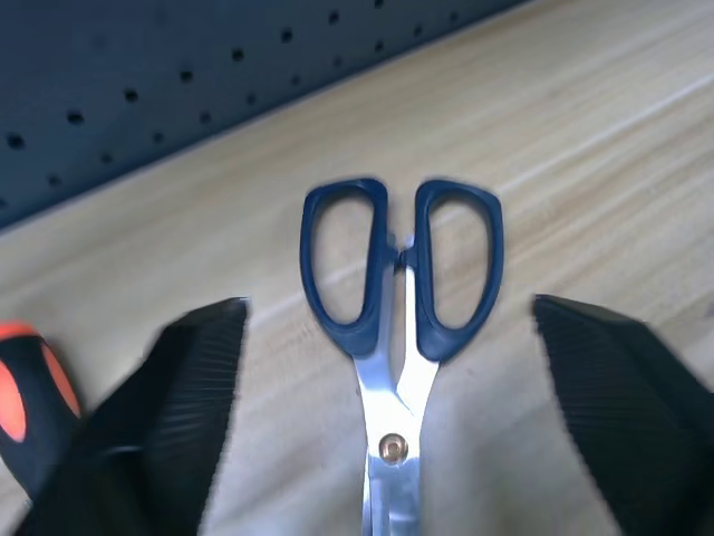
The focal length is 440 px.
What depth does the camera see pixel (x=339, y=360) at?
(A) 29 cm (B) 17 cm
B
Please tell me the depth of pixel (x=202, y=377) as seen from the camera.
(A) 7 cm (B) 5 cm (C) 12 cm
A
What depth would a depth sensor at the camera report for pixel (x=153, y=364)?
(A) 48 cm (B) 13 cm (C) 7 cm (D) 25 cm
C
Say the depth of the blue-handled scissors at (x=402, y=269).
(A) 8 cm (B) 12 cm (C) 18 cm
C
